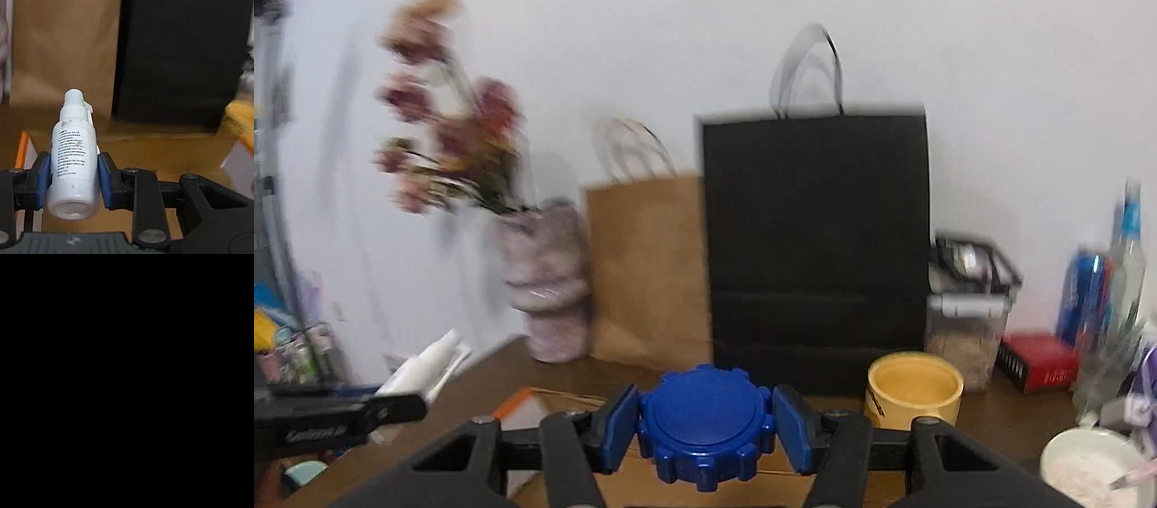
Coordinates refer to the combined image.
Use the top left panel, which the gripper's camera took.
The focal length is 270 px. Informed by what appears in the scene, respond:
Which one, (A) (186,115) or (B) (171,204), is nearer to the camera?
(B) (171,204)

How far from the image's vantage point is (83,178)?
5.00 inches

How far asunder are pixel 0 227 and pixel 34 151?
0.291 metres

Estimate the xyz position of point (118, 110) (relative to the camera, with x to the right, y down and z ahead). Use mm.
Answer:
(-16, -31, 529)

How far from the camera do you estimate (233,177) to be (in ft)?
1.351

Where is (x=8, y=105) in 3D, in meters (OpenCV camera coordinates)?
(-0.239, -0.040, 0.508)

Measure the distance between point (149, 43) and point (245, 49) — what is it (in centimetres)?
20.9

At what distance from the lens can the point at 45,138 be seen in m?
0.346

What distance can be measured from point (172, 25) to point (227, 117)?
19.6cm

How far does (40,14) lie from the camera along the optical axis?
17.97 inches

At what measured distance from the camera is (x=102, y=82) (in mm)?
515

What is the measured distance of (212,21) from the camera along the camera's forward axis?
0.460 meters

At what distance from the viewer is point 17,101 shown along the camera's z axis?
515mm

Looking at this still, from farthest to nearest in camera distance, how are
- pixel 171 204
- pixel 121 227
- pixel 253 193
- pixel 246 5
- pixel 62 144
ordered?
1. pixel 246 5
2. pixel 253 193
3. pixel 121 227
4. pixel 62 144
5. pixel 171 204

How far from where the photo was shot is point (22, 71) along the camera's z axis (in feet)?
1.662

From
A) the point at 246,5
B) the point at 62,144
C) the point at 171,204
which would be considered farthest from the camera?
the point at 246,5

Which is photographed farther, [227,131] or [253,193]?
[227,131]

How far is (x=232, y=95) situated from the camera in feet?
1.802

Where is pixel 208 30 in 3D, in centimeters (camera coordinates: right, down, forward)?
(16.0, -17.4, 46.9)

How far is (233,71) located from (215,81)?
0.148 feet

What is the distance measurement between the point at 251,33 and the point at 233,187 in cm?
41.5

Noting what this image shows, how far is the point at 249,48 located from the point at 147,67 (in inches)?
10.31

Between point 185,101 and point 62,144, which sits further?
point 185,101
